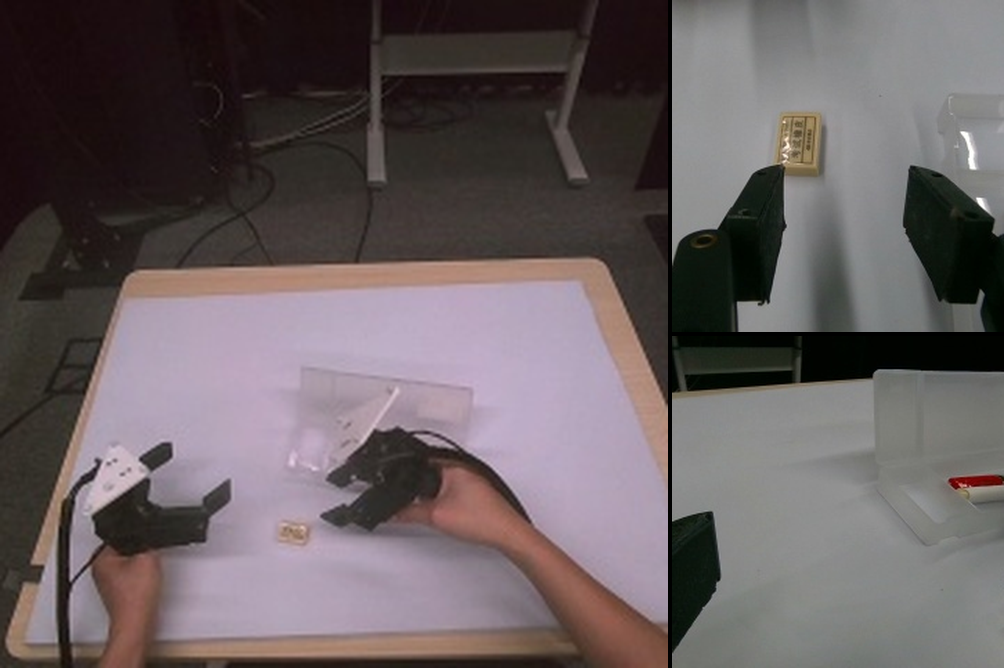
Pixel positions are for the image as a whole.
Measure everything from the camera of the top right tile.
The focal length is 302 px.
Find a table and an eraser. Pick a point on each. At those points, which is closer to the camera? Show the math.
Table: at (694, 83), depth ≈ 19.3 cm
Eraser: at (800, 143), depth ≈ 15.7 cm
Depths: 15.7 < 19.3
Closer to the camera: eraser
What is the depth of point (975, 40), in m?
0.19
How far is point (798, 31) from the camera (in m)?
0.20
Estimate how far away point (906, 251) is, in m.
0.14
